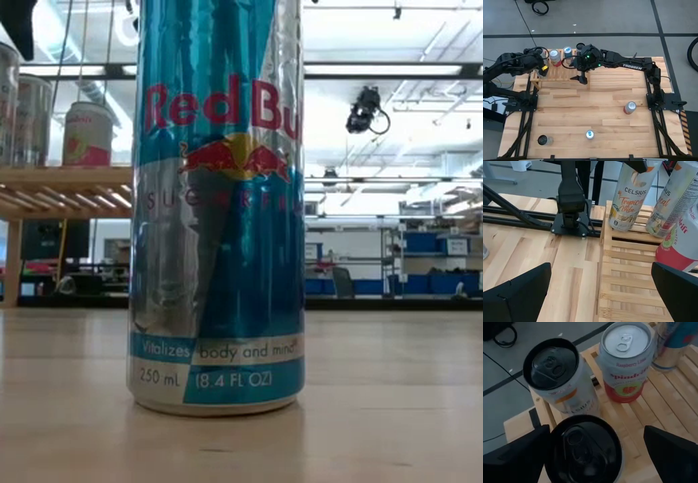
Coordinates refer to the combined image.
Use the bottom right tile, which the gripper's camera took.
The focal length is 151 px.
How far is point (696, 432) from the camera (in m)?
0.222
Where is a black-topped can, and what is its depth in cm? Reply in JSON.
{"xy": [584, 454], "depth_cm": 10.0}
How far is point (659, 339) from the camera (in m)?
0.208
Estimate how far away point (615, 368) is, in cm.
16.7
